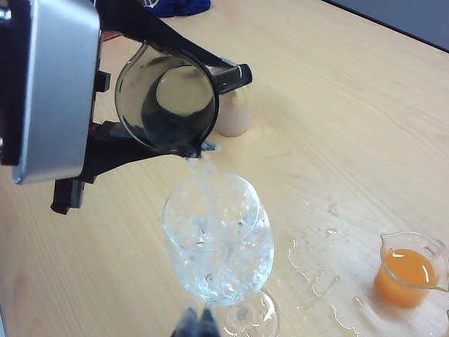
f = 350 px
To bring the tool in line with the measuring cup at (x=423, y=253), nudge it right.
Ignoring sideways offset, the measuring cup at (x=423, y=253) is ahead of the fingertips along the gripper's axis by 20.2 centimetres.
